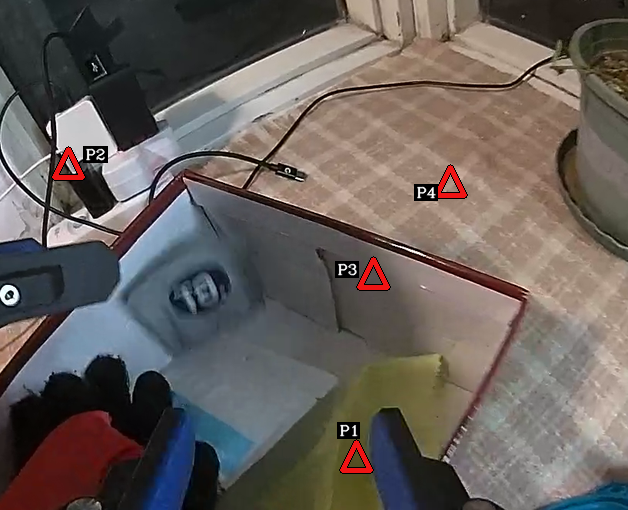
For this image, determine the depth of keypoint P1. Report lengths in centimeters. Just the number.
20.0

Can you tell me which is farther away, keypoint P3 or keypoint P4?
keypoint P4

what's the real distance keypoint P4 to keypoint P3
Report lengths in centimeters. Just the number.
17.2

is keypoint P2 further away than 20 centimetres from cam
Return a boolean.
true

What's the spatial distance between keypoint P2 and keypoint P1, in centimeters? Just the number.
30.6

